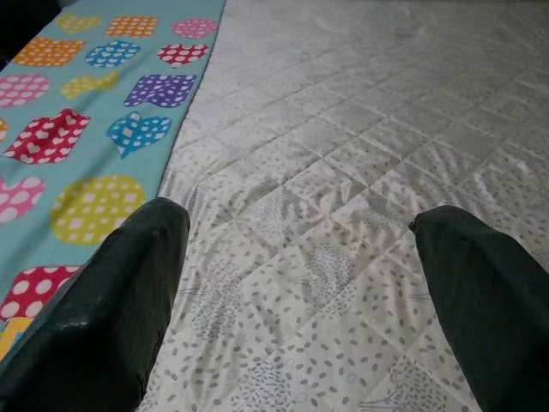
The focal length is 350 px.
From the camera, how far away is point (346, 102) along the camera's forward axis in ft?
2.527

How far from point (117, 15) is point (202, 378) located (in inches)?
42.99

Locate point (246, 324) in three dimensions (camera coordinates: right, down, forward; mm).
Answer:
(-35, 150, 427)

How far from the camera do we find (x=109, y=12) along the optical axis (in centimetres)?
106.3

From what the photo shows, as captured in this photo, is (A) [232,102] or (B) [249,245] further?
(A) [232,102]

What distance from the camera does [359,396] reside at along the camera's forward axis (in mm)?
373

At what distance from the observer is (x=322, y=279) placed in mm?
470

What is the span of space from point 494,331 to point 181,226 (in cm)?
7.6

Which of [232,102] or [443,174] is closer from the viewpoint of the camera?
[443,174]

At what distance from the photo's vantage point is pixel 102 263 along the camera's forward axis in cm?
6.5

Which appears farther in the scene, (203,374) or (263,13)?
(263,13)

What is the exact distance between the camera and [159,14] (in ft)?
3.526

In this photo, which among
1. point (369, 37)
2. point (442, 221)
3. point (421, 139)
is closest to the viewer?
point (442, 221)

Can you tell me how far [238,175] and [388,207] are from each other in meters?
0.254

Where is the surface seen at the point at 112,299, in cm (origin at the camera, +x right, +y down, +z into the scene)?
(-2.7, 1.6, 5.8)

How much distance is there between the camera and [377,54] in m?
0.939

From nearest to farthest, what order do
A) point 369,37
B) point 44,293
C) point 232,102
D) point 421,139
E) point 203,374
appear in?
point 203,374 < point 44,293 < point 421,139 < point 232,102 < point 369,37

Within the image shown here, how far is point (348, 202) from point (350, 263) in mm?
119

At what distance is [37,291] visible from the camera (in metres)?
0.449

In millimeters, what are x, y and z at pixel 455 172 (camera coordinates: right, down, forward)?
(318, -52, 615)

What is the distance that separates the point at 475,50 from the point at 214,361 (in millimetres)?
1039

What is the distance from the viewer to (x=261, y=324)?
0.427 m

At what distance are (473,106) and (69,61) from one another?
963 mm
